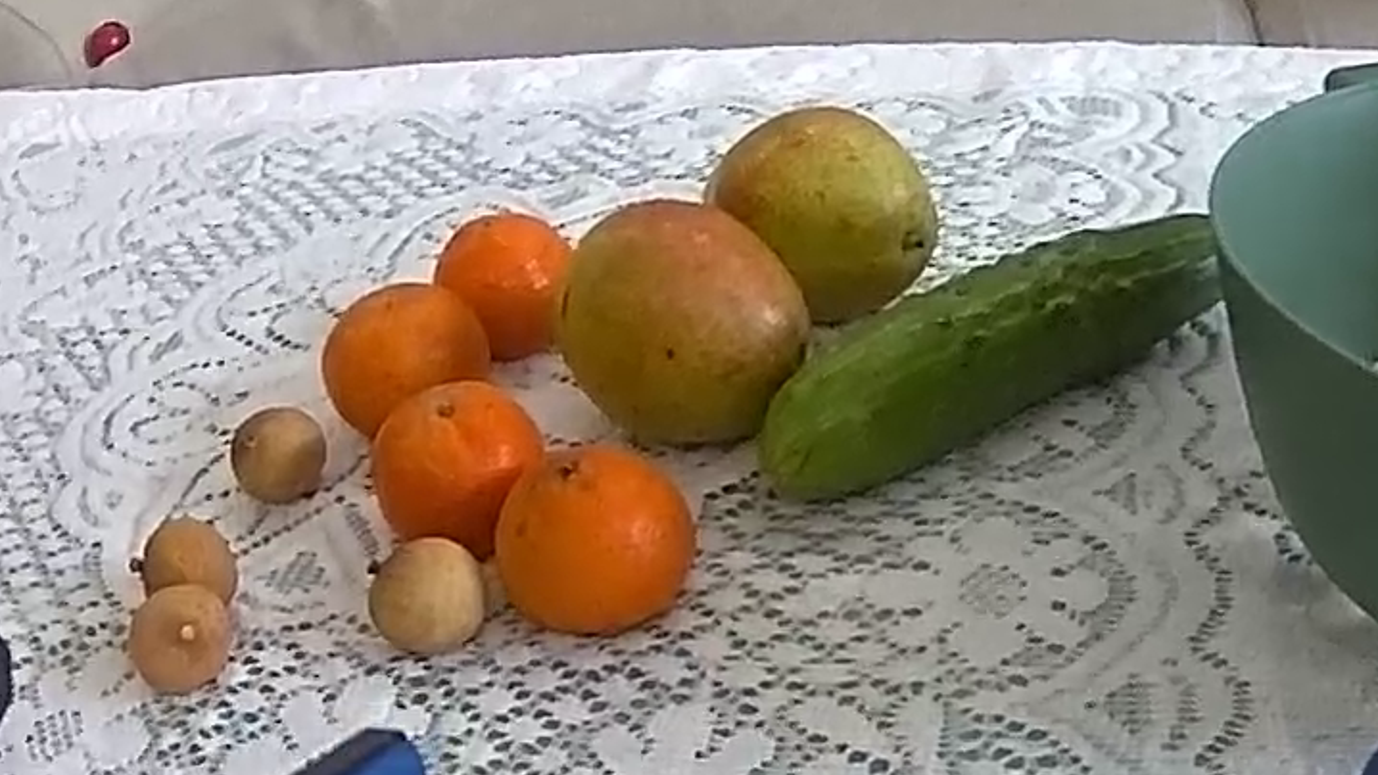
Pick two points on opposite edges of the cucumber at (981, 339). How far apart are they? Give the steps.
Actual size ≈ 3.9 cm
Endpoints: (952, 279), (1019, 417)
Size in pixels = √((1019 - 952)² + (417 - 279)²) = 153 px
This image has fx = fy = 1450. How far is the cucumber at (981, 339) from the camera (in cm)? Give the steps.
Distance from the camera = focal length × actual size / size in pixels = 1450 × 3.9 / 153 = 37.0 cm
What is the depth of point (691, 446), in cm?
37.9
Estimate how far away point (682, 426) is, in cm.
36.4
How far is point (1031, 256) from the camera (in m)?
0.380
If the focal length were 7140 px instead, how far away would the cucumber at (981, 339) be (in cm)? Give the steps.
Distance from the camera = focal length × actual size / size in pixels = 7140 × 3.9 / 153 = 182.0 cm
